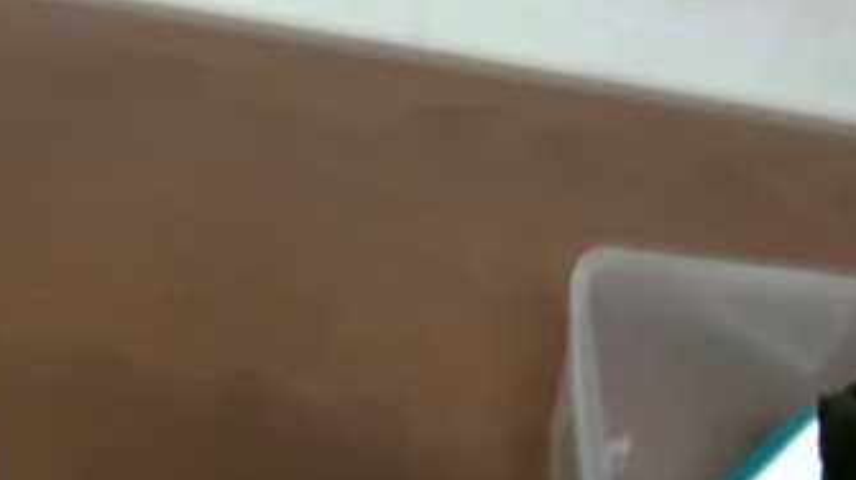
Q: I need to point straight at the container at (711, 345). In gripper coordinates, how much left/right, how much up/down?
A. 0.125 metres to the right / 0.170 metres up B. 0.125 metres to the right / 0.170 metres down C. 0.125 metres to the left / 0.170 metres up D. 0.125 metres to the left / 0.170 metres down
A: B.
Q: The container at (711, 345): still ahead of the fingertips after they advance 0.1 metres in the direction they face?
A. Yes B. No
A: A.
